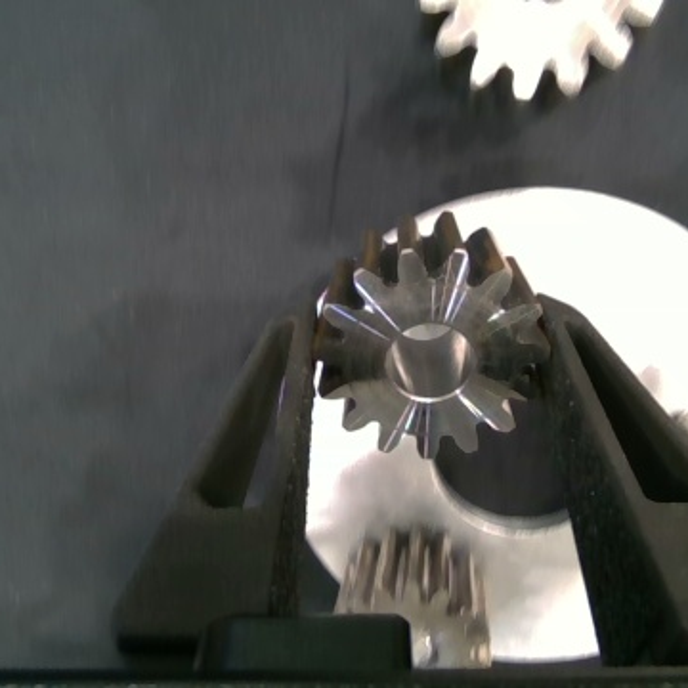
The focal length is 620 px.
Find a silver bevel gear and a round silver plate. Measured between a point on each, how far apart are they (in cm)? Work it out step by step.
Silver bevel gear: pixel (409, 574), depth ≈ 16.6 cm
Round silver plate: pixel (606, 257), depth ≈ 15.6 cm
Gap across the image ≈ 9.7 cm
Depth gap = 16.6 - 15.6 = 1.0 cm
Straight-line distance = √(gap across the image² + depth gap²) = √(9.7² + 1.0²) = 9.8 cm
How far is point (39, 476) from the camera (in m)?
0.200
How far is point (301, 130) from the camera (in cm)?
16.3
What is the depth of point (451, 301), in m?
0.105
